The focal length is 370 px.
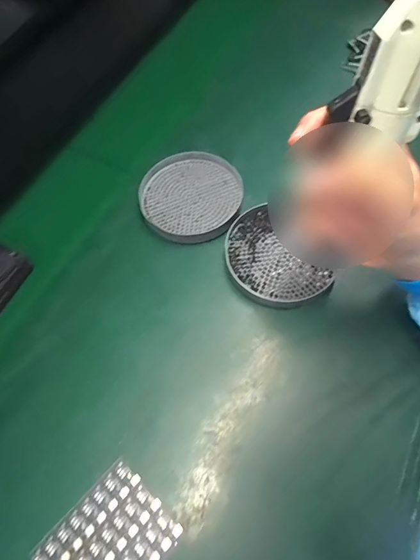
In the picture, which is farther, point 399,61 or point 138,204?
point 138,204

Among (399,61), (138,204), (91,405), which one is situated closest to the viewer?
(399,61)

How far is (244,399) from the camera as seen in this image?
33.2 centimetres

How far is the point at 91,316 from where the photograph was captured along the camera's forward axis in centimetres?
40.4

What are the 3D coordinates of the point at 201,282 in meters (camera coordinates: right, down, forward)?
(-0.009, 0.002, 0.397)

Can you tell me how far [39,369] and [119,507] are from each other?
0.157m

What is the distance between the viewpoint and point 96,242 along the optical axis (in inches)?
16.19

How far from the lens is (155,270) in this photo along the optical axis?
0.407 meters

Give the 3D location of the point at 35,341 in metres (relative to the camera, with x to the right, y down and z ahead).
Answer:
(-0.183, 0.064, 0.389)

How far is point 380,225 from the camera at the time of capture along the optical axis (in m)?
0.248

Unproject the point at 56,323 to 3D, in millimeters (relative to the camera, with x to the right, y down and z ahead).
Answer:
(-165, 47, 396)

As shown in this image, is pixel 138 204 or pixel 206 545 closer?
pixel 206 545

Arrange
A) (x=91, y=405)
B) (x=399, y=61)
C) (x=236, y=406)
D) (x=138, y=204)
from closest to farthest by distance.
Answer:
(x=399, y=61), (x=236, y=406), (x=91, y=405), (x=138, y=204)

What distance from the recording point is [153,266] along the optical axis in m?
0.407

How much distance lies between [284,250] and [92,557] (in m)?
0.315

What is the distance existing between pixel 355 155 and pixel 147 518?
0.309m

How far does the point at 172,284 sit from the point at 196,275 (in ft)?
0.093

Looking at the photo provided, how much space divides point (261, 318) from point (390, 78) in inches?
9.33

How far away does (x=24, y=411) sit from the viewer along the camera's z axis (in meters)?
0.359

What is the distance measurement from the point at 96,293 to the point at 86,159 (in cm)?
19.4

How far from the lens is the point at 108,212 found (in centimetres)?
41.9

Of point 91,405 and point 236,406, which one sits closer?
point 236,406

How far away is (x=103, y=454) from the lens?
0.362 m
